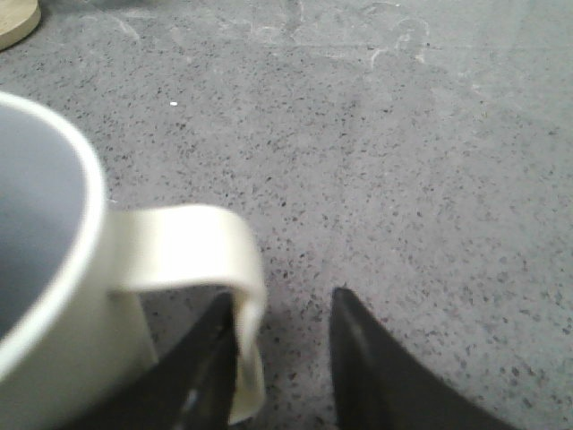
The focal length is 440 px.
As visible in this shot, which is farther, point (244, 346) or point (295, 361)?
point (295, 361)

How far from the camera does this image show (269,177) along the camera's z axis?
0.717 ft

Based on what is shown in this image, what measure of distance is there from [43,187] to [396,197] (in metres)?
0.16

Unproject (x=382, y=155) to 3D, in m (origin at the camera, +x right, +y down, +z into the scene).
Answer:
(0.053, -0.026, 0.236)

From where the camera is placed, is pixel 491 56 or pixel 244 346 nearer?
pixel 244 346

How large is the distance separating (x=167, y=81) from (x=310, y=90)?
89 millimetres

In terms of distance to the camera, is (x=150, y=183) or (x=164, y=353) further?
(x=150, y=183)

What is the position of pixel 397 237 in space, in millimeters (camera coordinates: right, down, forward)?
(50, 15, 195)

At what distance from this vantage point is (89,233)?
2.71 inches

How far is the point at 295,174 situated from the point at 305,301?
74 millimetres

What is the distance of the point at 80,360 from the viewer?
6.9 centimetres

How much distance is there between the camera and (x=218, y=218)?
0.09m

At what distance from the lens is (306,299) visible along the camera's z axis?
0.558ft

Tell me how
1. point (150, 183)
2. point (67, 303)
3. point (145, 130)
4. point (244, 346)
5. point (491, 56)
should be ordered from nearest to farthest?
1. point (67, 303)
2. point (244, 346)
3. point (150, 183)
4. point (145, 130)
5. point (491, 56)

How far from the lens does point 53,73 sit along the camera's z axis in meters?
0.28

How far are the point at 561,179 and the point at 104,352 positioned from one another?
0.23 metres

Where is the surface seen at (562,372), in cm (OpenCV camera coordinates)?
(9.7, 5.8, 15.4)

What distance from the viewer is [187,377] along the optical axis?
0.07m

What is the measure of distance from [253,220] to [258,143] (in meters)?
0.06

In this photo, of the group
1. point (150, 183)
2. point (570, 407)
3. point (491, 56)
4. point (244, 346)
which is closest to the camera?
point (244, 346)

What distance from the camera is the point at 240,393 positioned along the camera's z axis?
0.11 metres

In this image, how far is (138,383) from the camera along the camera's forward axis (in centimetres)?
7.2

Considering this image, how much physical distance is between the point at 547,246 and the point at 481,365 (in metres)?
0.07
